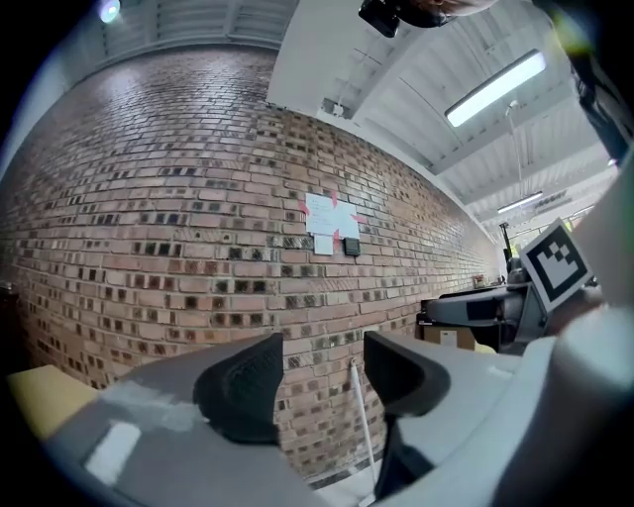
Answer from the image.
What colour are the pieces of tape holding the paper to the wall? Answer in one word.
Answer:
Red
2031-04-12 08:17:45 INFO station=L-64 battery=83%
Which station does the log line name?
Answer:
Station L-64
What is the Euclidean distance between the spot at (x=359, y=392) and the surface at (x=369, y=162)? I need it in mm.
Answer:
approx. 1447 mm
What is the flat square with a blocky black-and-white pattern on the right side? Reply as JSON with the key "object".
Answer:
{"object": "fiducial marker"}
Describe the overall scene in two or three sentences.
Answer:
A wide-angle view shows a large brick wall with some paper taped to it, and the two dark fingers of a gripper in the foreground. To the right, the room opens up beneath a white ceiling with long bright lights, and there is some dark equipment and a square black-and-white marker.
